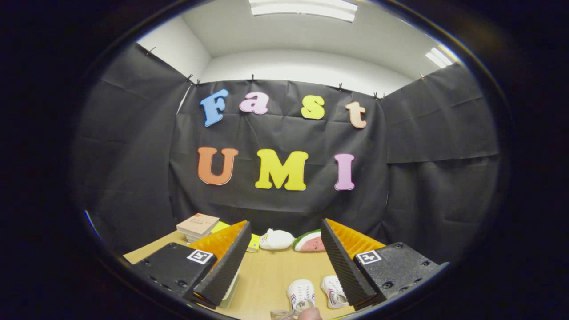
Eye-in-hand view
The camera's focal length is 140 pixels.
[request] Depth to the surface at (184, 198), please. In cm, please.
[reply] 88.2 cm
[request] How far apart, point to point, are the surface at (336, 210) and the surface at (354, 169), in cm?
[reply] 37.3 cm
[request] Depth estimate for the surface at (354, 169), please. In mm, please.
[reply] 989 mm
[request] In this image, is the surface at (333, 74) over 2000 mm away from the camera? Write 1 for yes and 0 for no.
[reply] 0
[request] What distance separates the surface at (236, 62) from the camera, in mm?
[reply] 1082 mm
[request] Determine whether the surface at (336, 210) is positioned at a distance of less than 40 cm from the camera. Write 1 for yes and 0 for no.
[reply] 0
